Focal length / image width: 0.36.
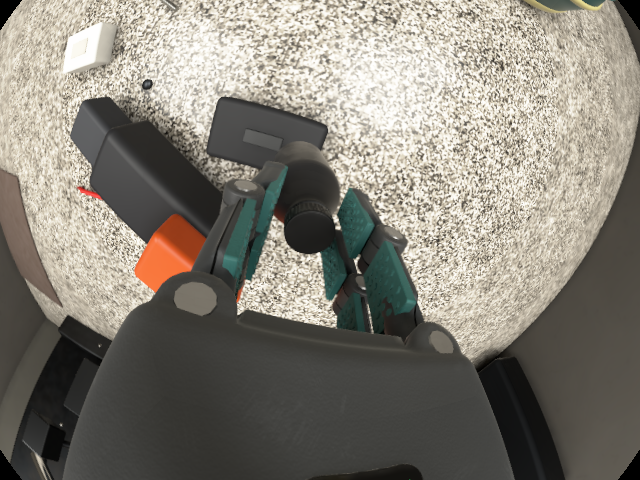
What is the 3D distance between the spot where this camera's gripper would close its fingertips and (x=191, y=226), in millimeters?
240

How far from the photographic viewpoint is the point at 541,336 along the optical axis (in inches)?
28.59

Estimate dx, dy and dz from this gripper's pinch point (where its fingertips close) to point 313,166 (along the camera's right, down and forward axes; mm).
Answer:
(4, -40, 17)

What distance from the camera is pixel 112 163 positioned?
0.236m

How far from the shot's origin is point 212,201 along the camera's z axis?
35.0cm

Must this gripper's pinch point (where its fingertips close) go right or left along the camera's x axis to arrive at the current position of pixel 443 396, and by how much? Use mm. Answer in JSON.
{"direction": "right", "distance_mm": 32}

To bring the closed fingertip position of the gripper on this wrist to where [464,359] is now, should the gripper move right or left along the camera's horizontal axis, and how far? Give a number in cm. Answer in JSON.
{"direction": "right", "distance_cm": 4.4}

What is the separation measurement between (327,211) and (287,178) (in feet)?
0.133

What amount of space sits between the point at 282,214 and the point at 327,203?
0.098ft

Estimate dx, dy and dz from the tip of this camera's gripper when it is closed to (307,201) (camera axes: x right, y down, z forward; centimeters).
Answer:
(0.2, -1.3, -0.6)

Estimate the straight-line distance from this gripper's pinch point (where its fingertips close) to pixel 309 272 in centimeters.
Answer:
40.5

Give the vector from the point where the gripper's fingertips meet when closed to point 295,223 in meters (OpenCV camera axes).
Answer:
(-0.004, -0.001, -0.013)

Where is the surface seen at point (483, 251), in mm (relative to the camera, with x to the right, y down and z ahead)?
(446, 31, 520)

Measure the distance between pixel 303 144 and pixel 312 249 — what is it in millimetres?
114

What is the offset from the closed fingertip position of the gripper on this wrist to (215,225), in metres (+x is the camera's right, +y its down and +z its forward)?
(-0.024, 0.003, -0.062)

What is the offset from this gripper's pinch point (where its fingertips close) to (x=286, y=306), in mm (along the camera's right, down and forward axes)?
(-80, 183, 457)

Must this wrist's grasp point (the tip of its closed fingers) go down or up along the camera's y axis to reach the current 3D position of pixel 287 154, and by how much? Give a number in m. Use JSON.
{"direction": "up", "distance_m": 0.059}

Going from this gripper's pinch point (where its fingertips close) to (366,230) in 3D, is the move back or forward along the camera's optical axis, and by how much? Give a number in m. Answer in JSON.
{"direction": "back", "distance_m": 0.029}

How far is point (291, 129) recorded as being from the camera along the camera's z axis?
1.015 feet

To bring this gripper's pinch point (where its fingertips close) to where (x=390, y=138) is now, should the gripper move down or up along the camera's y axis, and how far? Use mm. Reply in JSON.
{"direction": "up", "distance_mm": 173}
